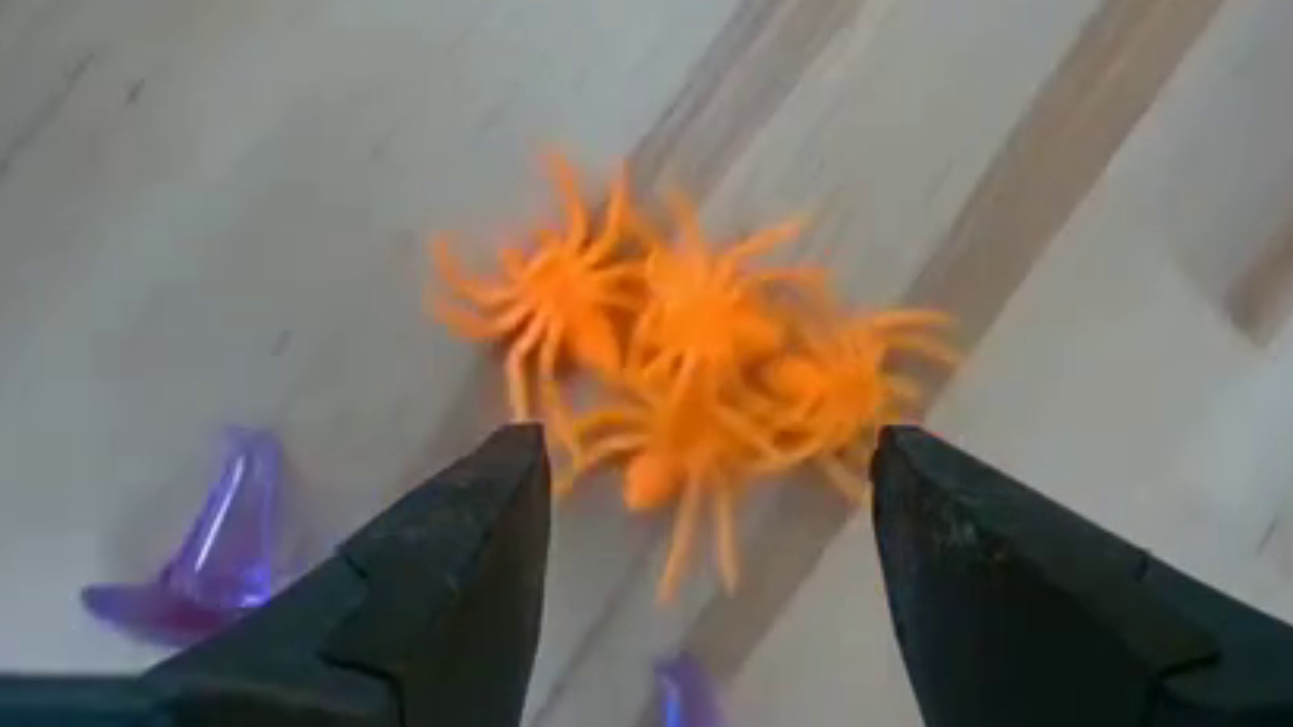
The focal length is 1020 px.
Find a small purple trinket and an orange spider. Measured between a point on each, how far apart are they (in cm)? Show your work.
Small purple trinket: pixel (228, 574), depth ≈ 11.0 cm
Orange spider: pixel (542, 313), depth ≈ 11.6 cm
Gap in the image plane ≈ 4.4 cm
Depth gap = 11.6 - 11.0 = 0.6 cm
Straight-line distance = √(gap in the image plane² + depth gap²) = √(4.4² + 0.6²) = 4.4 cm
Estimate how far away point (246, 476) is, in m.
0.111
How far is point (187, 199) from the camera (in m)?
0.105
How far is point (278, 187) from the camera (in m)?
0.108
